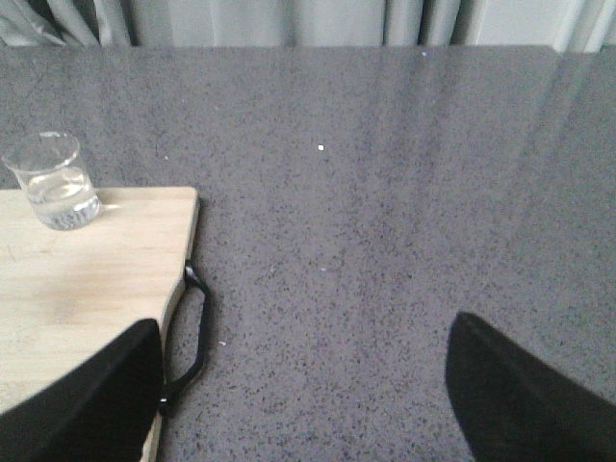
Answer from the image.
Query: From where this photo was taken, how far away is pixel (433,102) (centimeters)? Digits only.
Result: 55.4
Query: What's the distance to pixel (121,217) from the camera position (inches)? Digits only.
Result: 14.9
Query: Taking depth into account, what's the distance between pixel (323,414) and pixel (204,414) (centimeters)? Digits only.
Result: 7.2
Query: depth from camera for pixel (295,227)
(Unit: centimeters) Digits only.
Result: 39.9
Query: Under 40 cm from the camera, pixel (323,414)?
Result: Yep.
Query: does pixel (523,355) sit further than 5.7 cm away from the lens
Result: Yep.
